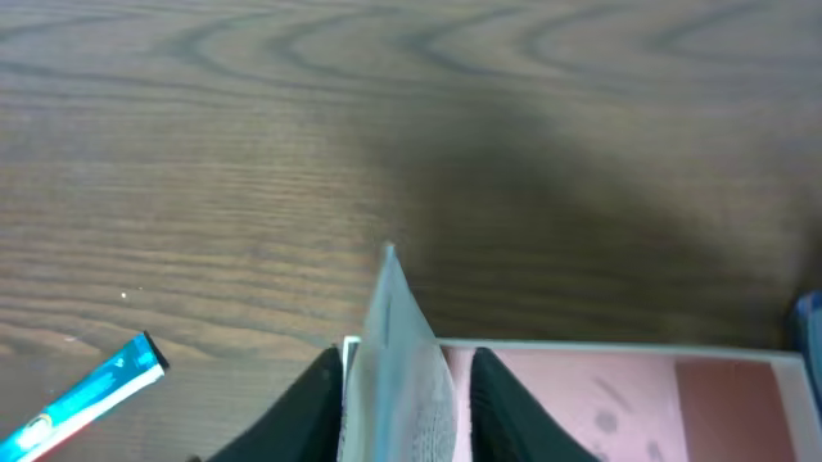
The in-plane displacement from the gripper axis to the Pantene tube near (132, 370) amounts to 17.4 cm left and 11.8 cm down.
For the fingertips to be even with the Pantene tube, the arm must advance 12.7 cm.
